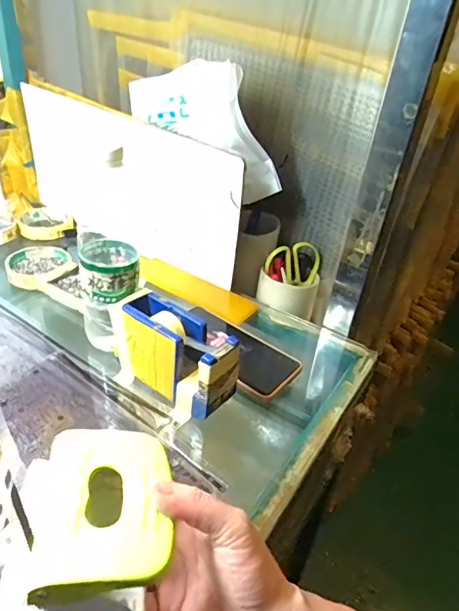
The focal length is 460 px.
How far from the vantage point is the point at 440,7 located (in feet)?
1.296

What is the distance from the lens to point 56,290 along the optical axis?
1.952 ft

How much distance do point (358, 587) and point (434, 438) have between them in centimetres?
51.4

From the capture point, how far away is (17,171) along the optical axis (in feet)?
2.608

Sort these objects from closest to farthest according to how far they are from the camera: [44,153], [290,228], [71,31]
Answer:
[290,228]
[44,153]
[71,31]

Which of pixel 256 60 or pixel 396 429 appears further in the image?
pixel 396 429

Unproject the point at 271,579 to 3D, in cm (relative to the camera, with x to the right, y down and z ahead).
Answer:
(2.4, 15.9, 26.6)

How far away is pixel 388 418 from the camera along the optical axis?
1387 millimetres

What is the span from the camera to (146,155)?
638mm

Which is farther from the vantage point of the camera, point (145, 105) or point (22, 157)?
point (22, 157)

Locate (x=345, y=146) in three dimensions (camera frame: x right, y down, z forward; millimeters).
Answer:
(146, -201, 575)

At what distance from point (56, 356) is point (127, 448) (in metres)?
0.251

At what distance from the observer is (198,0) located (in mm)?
664

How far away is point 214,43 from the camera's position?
2.173 ft

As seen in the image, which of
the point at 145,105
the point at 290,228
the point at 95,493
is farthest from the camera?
the point at 290,228

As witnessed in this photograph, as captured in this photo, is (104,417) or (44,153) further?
(44,153)

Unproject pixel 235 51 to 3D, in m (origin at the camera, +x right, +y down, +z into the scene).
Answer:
(0.008, -0.360, 0.647)

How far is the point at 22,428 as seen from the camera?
418 mm

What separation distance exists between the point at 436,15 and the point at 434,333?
3.301 feet

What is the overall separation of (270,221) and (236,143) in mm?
161

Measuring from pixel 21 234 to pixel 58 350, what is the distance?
0.319 m

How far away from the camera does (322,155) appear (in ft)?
1.991

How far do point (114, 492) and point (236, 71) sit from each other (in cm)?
46.0
